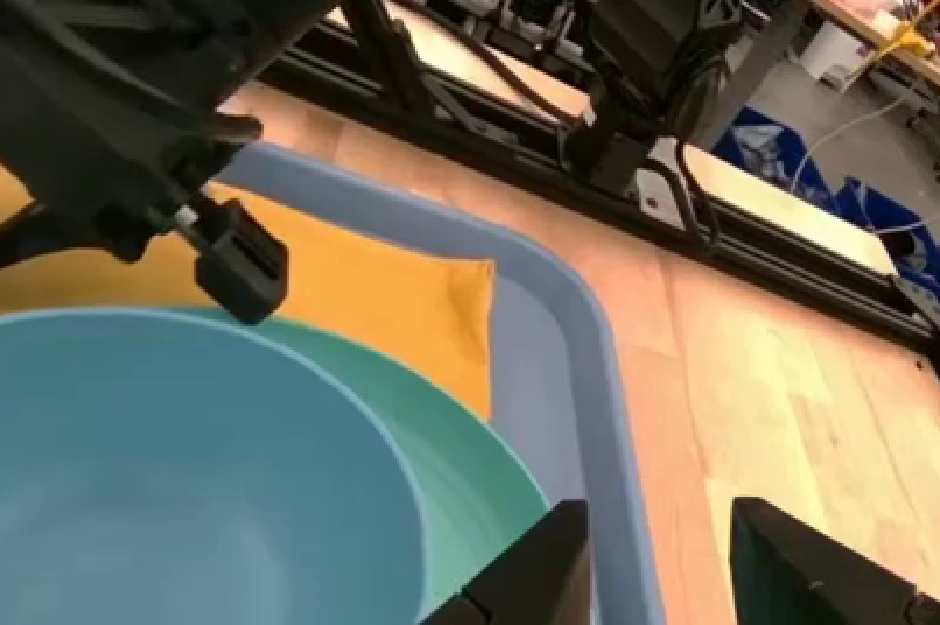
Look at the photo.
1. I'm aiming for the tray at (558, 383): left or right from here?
left
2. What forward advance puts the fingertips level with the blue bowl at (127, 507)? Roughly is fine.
roughly 0.12 m
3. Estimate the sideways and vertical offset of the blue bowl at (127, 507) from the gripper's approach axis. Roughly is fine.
left 0.16 m / down 0.06 m
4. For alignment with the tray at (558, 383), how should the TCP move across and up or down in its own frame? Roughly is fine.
left 0.03 m / down 0.08 m
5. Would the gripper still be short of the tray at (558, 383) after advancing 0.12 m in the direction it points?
yes
